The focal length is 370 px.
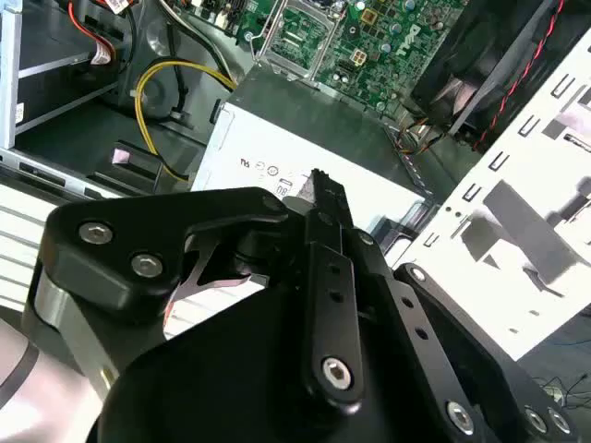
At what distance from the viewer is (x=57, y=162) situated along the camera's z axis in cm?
24.4

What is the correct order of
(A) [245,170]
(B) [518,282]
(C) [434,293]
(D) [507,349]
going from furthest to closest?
(D) [507,349]
(B) [518,282]
(A) [245,170]
(C) [434,293]

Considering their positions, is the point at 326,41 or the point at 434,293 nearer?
the point at 434,293

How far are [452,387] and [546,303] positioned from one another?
20.45 inches

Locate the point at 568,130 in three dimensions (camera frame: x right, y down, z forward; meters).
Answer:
(0.249, -0.080, 0.329)

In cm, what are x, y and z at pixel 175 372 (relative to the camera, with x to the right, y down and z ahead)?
(-2.0, 2.6, 6.2)

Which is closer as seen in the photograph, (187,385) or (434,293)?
(187,385)

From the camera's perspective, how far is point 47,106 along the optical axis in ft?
0.795

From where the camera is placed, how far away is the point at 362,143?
0.858ft

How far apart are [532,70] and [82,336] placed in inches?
8.50

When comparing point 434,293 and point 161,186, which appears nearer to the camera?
point 434,293

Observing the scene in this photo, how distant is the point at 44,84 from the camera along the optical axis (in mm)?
230

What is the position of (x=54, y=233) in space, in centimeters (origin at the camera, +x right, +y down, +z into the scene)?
(-4.7, 0.3, 7.1)

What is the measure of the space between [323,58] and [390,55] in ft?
0.188

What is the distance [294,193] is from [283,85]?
0.112 meters

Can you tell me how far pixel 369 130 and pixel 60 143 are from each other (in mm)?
238

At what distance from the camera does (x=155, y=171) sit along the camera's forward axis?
22.9 centimetres

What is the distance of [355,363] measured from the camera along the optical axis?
0.222 ft

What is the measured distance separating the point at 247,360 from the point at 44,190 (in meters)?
0.214

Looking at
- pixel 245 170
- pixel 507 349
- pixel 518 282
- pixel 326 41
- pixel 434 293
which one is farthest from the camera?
pixel 507 349

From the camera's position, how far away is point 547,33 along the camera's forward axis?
0.170 m

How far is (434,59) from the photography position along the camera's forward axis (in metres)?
0.267

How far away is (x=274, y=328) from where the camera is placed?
8.0 centimetres
